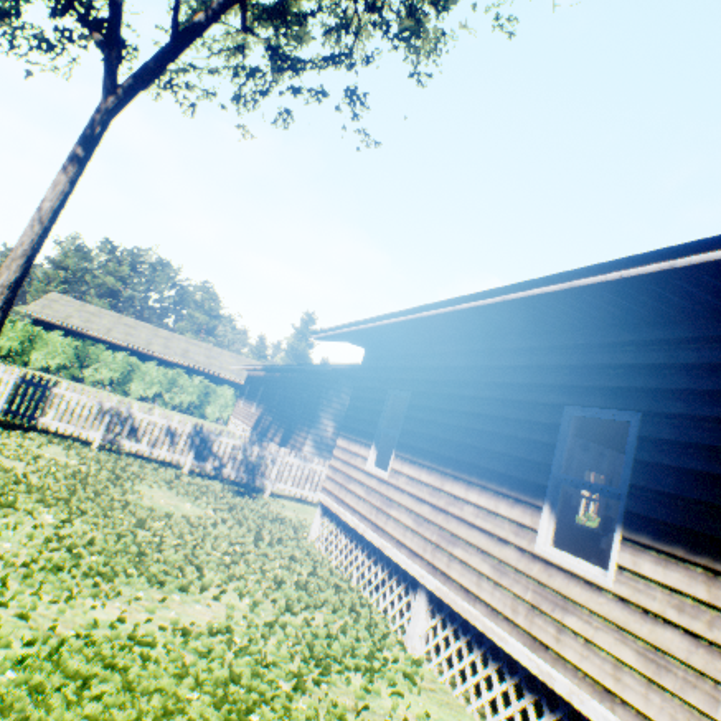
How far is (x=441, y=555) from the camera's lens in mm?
7448

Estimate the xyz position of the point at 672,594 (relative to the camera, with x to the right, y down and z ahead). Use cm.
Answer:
(250, 184, 441)

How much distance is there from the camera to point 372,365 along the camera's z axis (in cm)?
1208

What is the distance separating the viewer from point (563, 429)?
236 inches

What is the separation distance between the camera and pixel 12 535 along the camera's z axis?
7.15m

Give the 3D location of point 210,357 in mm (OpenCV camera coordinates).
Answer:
(-12651, -515, 45434)

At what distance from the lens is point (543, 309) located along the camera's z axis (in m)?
5.92

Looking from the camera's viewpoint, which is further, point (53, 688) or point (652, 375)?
point (652, 375)

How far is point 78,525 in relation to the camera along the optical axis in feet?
26.0

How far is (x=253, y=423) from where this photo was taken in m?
31.5

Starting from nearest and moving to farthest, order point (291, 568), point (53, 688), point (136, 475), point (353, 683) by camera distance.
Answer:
point (53, 688)
point (353, 683)
point (291, 568)
point (136, 475)

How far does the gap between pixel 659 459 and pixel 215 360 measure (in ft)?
141

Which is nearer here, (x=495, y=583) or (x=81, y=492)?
(x=495, y=583)

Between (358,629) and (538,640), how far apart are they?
2.93m

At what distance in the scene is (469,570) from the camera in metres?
6.82

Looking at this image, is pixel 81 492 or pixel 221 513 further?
pixel 221 513

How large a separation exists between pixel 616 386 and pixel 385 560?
505 centimetres

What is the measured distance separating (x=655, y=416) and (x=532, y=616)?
2.40 m

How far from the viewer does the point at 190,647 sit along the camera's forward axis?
18.6 feet

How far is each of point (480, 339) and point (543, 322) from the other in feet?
5.98

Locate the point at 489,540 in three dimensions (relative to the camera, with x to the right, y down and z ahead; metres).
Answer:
(1.57, 2.12, 6.64)

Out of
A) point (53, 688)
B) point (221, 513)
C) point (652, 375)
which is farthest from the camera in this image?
point (221, 513)

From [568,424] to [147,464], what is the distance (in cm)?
1225
